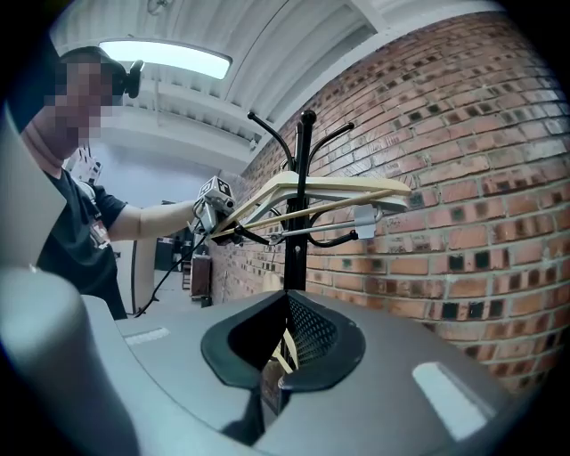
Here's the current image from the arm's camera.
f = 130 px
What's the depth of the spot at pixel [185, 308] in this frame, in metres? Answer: 2.01
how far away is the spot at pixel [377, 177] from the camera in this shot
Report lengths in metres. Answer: 0.40
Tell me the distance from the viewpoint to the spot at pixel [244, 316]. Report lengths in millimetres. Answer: 60
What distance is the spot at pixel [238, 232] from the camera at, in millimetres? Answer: 250
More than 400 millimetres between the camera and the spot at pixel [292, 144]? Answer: yes
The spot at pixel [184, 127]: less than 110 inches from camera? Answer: yes
